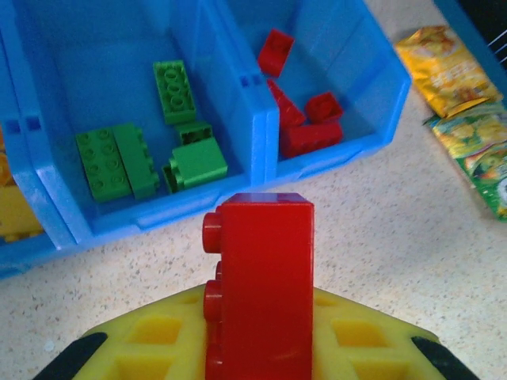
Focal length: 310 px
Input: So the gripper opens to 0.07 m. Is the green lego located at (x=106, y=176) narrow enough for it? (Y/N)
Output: Y.
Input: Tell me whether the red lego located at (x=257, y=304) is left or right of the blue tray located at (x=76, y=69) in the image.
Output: Right.
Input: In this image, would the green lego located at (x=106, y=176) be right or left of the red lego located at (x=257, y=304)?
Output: Left.
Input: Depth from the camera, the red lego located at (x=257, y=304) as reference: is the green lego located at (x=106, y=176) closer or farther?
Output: Farther.
